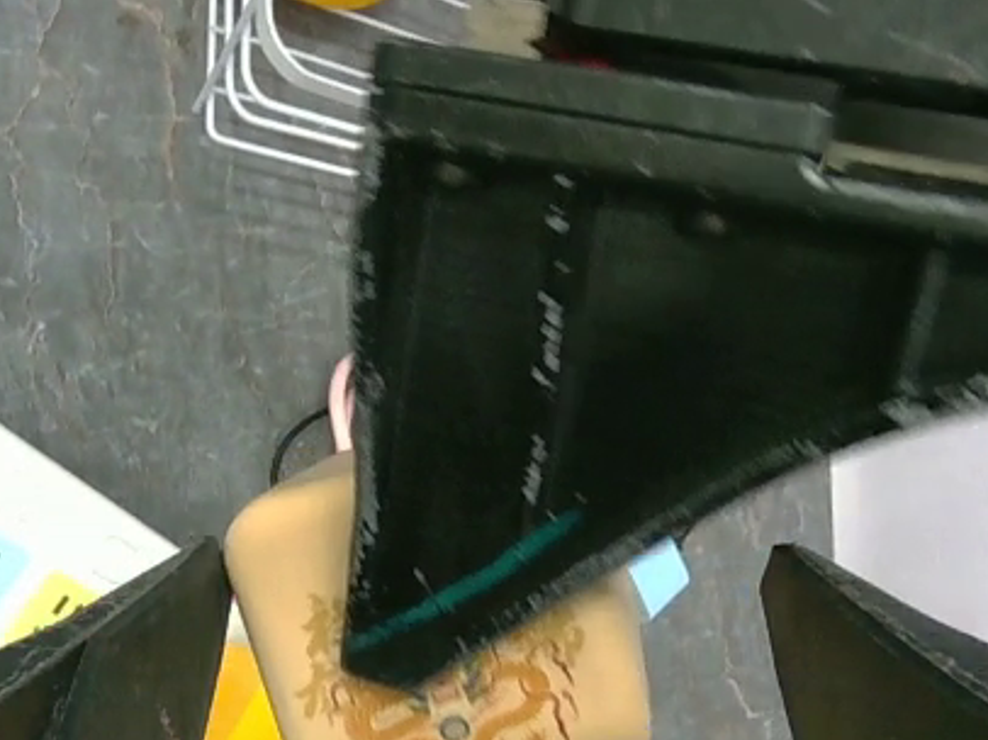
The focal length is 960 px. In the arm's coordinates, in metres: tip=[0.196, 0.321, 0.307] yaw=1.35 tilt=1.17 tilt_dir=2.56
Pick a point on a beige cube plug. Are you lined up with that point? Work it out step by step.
Beige cube plug: pixel (541, 716)
Going straight down, the gripper lands at: (494, 573)
Offset right in the image ~ 0.003 m
Offset up in the image ~ -0.021 m
Image right, in the arm's axes = (cos(yaw), sin(yaw)) = (cos(1.35), sin(1.35)) = (0.219, 0.976)
Image up, in the arm's axes = (-sin(yaw), cos(yaw)) = (-0.976, 0.219)
Move = offset right * image right + offset up * image up = 0.003 * (0.219, 0.976) + (-0.021) * (-0.976, 0.219) = (0.021, -0.002) m
Goal = tip + move = (0.196, 0.321) + (0.021, -0.002) = (0.217, 0.319) m
Length of the move = sqrt(0.021**2 + (-0.002)**2) = 0.021 m
Lined up (within 0.02 m)? 0.021 >= 0.02, so no
